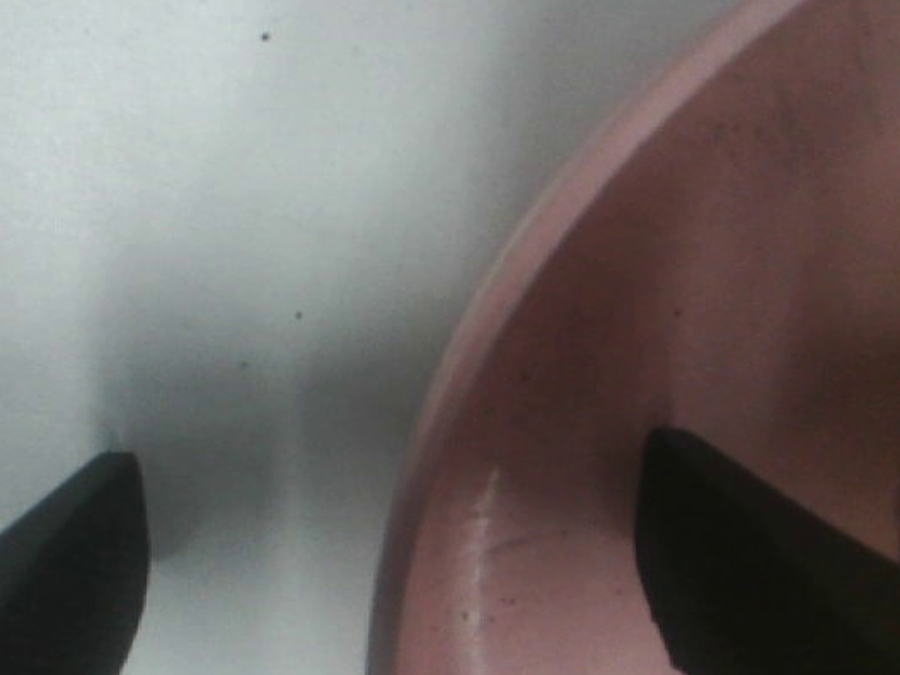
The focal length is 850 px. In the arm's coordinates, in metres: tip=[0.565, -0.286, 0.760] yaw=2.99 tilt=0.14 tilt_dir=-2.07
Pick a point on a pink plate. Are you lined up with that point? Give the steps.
Pink plate: pixel (515, 244)
Going straight down, the gripper lands at: (380, 500)
Gap right in the image ≈ 0.016 m
Gap up in the image ≈ 0.038 m
Image right, in the arm's axes = (cos(yaw), sin(yaw)) = (cos(2.99), sin(2.99)) = (-0.989, 0.151)
Image up, in the arm's axes = (-sin(yaw), cos(yaw)) = (-0.151, -0.989)
Move = gap right · image right + gap up · image up = 0.016 · (-0.989, 0.151) + 0.038 · (-0.151, -0.989) = (-0.022, -0.035) m
New position = tip + move = (0.565, -0.286) + (-0.022, -0.035) = (0.543, -0.321) m
Length of the move = √((-0.022)² + (-0.035)²) = 0.041 m
Lined up (within 0.02 m)? 0.041 ≥ 0.02, so no
